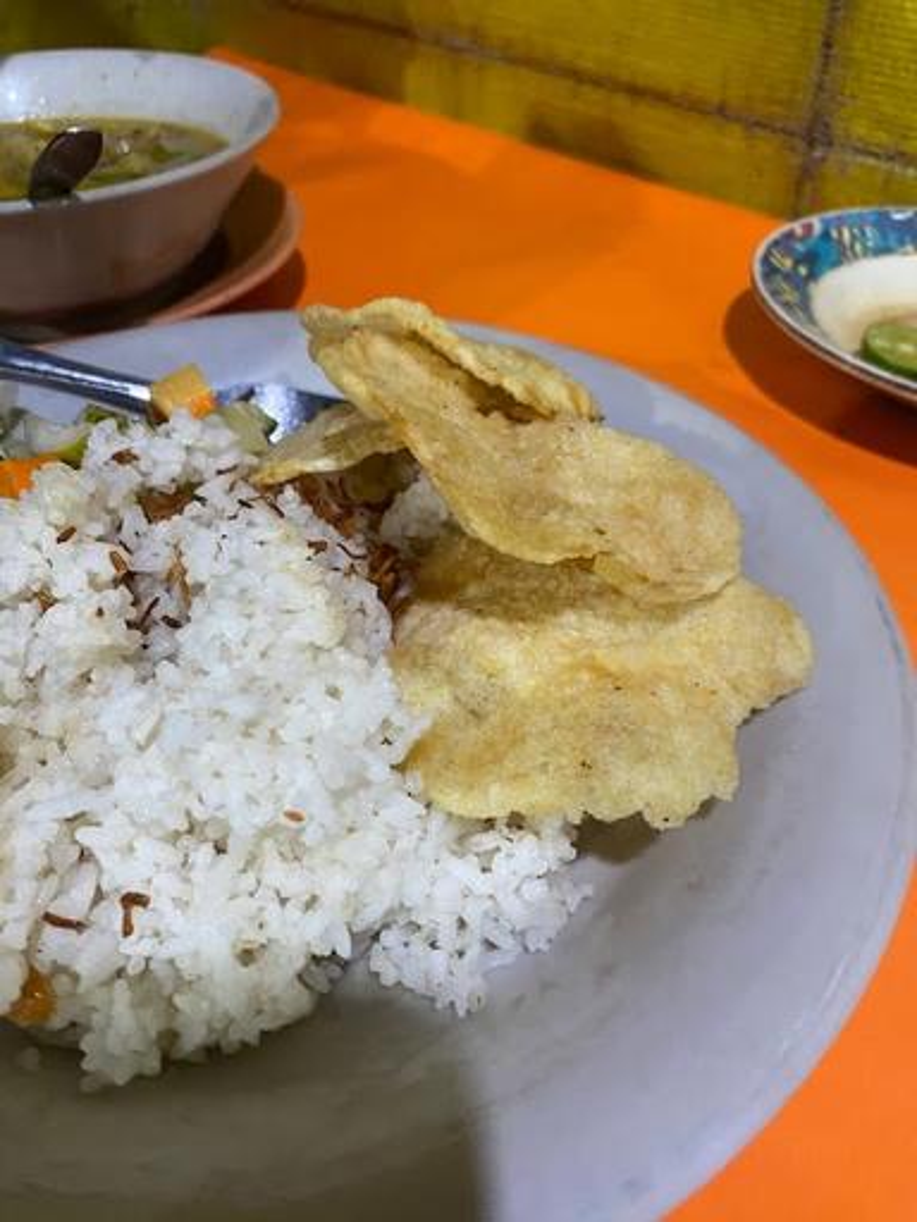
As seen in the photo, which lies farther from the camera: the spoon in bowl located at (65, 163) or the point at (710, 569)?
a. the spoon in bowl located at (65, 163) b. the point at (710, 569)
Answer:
a.
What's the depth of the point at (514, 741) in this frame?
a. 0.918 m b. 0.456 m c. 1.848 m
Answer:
b.
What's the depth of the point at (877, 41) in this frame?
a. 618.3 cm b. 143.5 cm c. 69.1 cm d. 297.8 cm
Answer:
c.
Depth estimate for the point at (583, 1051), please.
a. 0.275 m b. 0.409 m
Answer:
b.
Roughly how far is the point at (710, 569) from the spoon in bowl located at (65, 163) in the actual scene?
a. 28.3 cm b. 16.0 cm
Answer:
a.
